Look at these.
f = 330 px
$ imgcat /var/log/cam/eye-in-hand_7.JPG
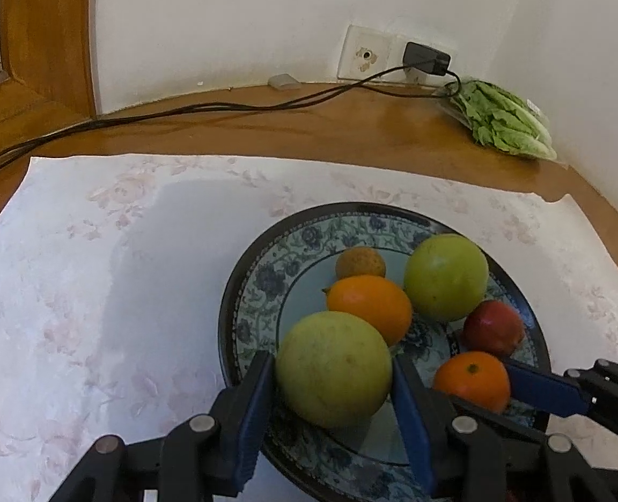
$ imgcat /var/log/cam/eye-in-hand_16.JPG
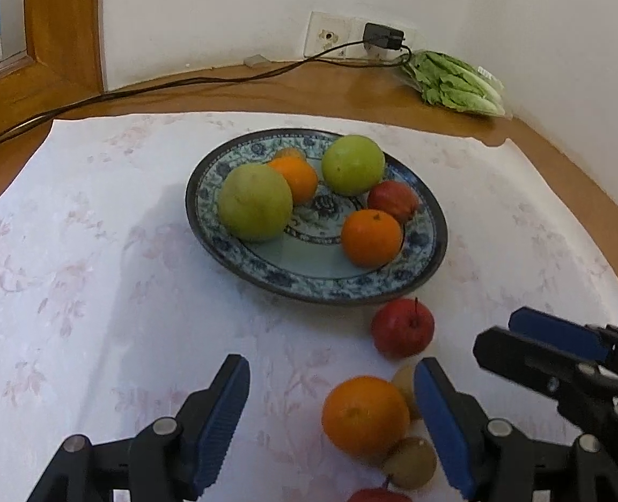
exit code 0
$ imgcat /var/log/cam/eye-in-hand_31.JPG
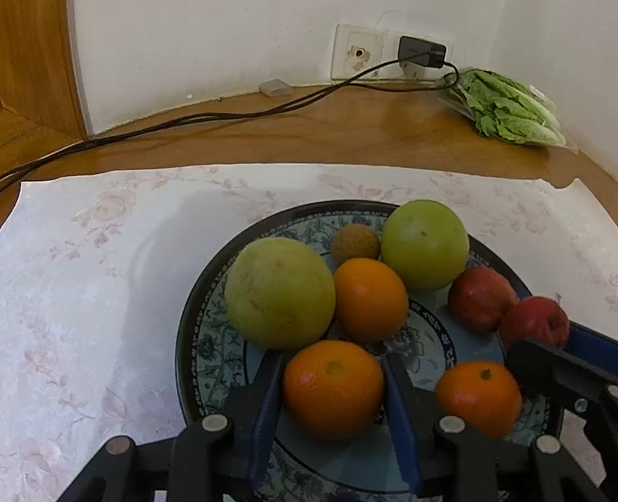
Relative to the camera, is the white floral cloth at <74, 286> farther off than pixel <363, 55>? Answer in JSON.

{"result": false}

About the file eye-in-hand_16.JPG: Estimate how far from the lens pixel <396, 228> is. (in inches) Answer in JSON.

{"result_in": 7.2}

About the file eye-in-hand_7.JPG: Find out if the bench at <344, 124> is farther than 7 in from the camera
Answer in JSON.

{"result": true}

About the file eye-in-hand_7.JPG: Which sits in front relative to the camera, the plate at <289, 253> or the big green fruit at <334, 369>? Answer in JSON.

{"result": "big green fruit"}

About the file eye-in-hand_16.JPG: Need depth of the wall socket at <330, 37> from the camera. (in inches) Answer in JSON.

{"result_in": 19.4}

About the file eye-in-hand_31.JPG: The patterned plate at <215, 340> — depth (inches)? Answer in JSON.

{"result_in": 4.9}

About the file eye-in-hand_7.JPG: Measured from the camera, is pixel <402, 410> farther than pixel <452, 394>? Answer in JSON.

{"result": false}

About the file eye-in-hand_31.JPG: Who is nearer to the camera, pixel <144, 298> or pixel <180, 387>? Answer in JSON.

{"result": "pixel <180, 387>"}

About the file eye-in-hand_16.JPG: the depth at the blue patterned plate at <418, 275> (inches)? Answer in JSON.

{"result_in": 7.1}

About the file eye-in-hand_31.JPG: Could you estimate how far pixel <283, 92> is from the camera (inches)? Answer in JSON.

{"result_in": 15.2}

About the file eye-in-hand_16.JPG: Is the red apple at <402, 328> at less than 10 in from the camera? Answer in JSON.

{"result": true}

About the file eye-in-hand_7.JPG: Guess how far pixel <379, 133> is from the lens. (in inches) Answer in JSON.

{"result_in": 13.5}

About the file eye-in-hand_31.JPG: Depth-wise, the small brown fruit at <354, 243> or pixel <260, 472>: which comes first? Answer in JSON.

{"result": "pixel <260, 472>"}

